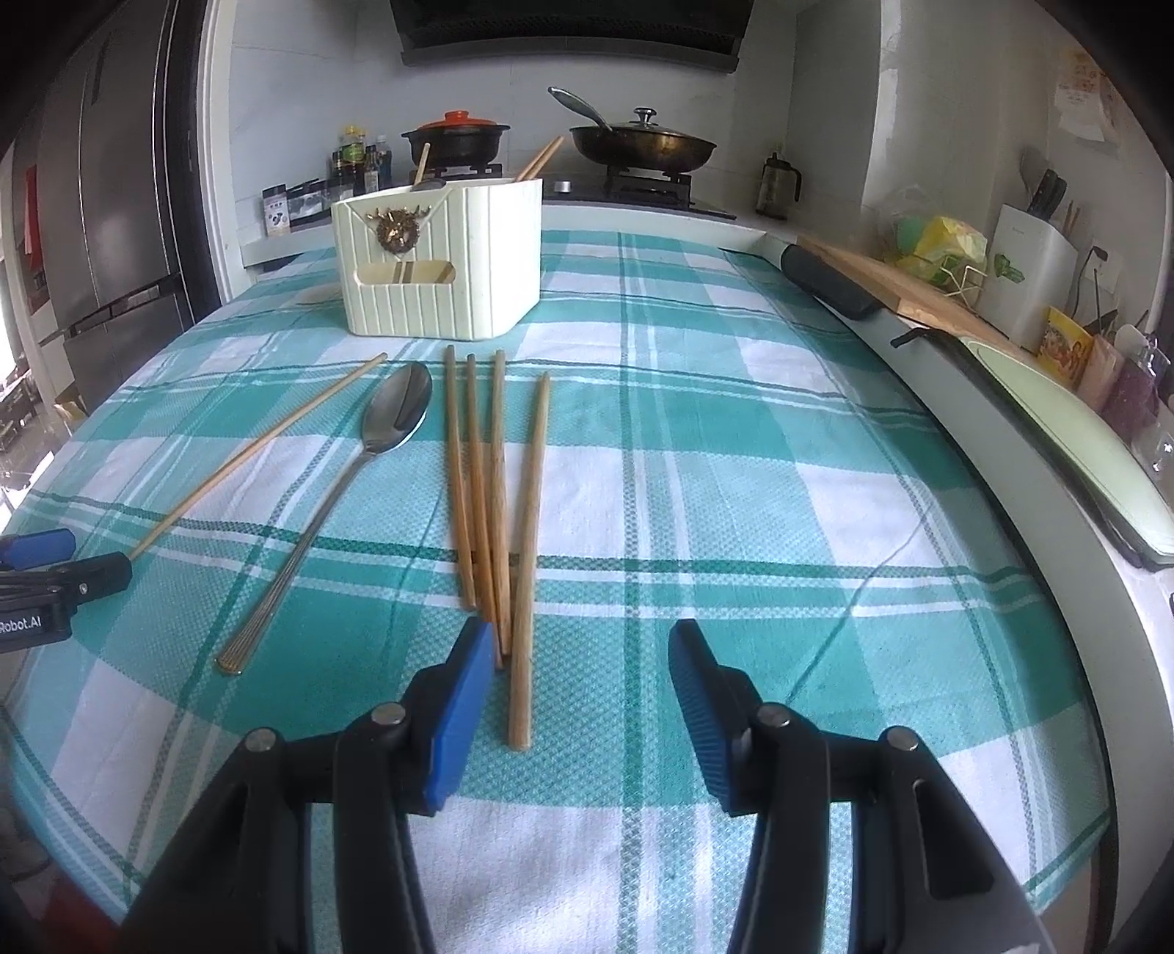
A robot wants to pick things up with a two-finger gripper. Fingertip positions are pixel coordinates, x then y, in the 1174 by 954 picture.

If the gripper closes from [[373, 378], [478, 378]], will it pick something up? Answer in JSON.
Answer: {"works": false, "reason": "misses"}

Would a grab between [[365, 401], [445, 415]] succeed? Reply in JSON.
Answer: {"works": true}

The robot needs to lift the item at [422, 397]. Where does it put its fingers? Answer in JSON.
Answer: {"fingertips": [[359, 408], [442, 418]]}

